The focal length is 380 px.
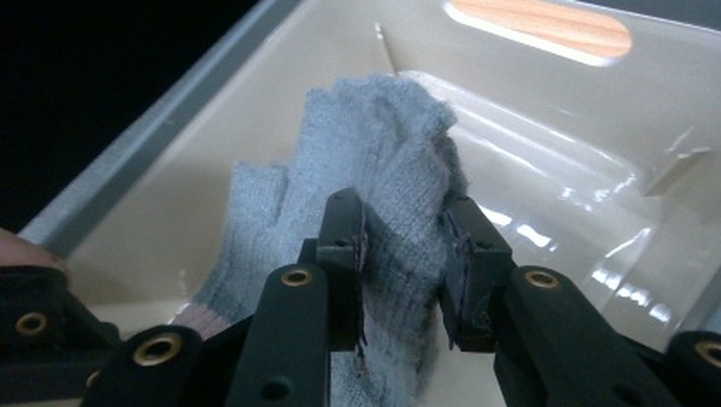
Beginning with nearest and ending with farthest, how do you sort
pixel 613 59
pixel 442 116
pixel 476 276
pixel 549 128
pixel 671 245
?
1. pixel 476 276
2. pixel 442 116
3. pixel 613 59
4. pixel 671 245
5. pixel 549 128

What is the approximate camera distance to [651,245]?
163 millimetres

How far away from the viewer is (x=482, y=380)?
0.160m

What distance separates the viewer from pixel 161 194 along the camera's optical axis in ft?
0.588

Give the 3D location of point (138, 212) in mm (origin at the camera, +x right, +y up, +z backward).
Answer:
(-104, -4, -175)

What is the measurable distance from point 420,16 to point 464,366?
17.1 cm

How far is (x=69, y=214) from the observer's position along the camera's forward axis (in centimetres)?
15.8

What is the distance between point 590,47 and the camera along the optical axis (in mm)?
144

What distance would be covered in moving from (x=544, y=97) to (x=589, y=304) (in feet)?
0.478

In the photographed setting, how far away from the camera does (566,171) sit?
18.5 centimetres

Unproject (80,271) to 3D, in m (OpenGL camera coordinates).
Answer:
(-0.128, -0.031, -0.169)

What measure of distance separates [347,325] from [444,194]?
0.139 ft

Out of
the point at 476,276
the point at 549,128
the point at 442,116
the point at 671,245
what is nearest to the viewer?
the point at 476,276

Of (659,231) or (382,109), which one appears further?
(659,231)

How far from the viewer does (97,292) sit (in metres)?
0.180

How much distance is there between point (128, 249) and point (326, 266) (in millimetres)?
149

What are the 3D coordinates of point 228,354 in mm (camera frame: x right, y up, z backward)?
(-22, -26, -64)

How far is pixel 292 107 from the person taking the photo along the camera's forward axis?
0.686ft

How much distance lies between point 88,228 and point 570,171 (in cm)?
22.5

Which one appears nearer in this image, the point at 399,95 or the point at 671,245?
the point at 399,95

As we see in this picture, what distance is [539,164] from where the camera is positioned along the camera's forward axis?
0.624 ft

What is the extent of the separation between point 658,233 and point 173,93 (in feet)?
0.740

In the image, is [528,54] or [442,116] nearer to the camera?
[442,116]
